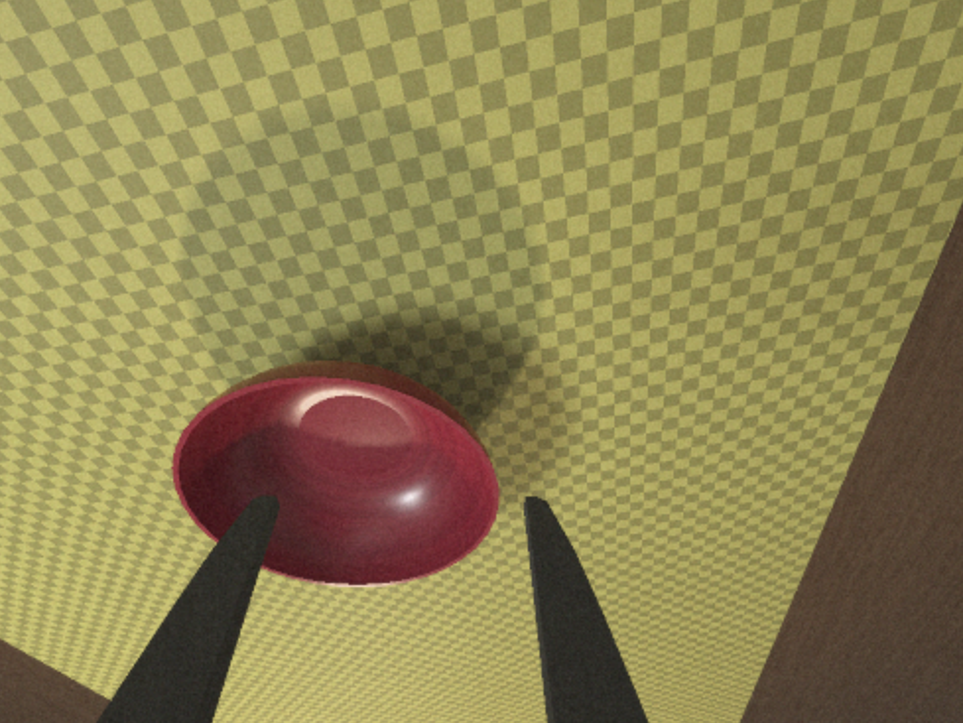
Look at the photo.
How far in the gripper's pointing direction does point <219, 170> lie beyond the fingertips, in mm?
144
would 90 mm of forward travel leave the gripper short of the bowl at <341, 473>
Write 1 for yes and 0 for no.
1
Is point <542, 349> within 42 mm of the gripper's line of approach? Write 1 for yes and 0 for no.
0
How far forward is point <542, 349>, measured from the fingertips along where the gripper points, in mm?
143
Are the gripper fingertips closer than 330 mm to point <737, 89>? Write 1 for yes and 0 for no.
1
